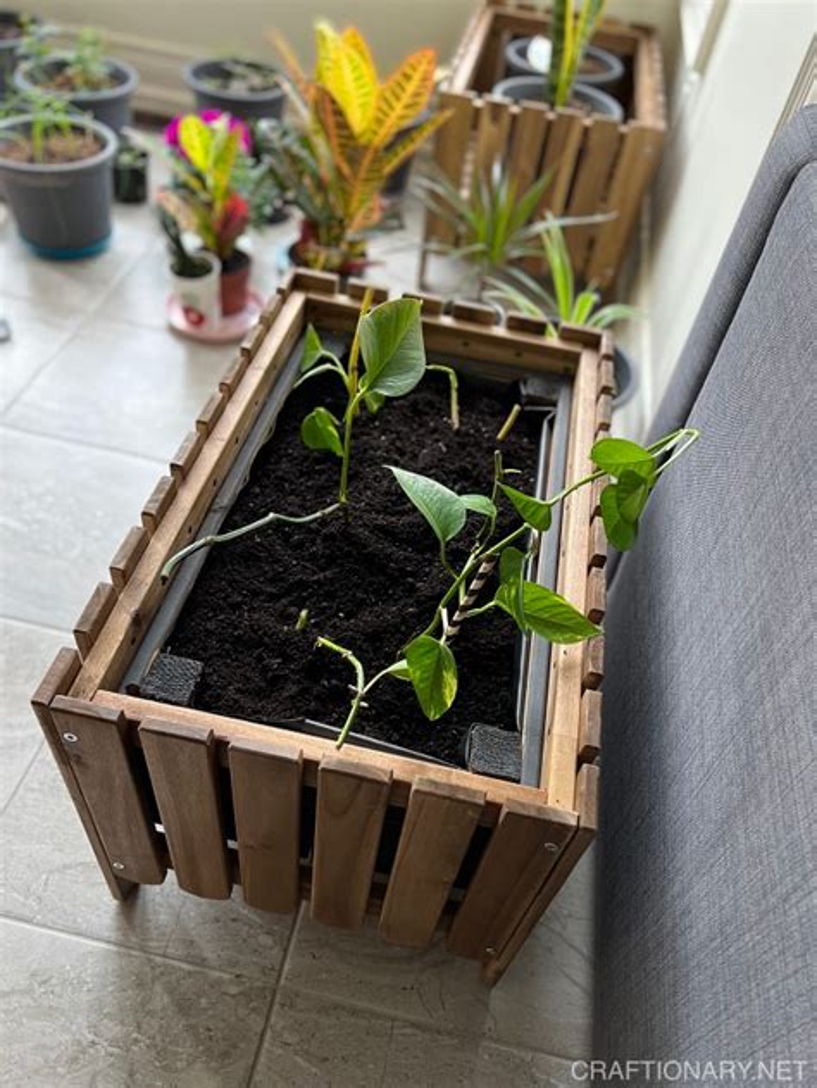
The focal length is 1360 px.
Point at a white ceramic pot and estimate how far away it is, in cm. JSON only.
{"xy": [200, 293], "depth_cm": 239.9}
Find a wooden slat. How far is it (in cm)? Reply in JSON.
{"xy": [574, 594], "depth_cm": 148.6}
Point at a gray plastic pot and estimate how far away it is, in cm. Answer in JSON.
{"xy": [578, 95], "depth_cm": 271.9}
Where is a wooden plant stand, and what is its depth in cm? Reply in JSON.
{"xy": [302, 780], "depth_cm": 132.0}
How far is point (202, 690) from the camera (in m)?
1.41
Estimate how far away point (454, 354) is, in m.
1.85
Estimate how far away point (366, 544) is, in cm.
158.4
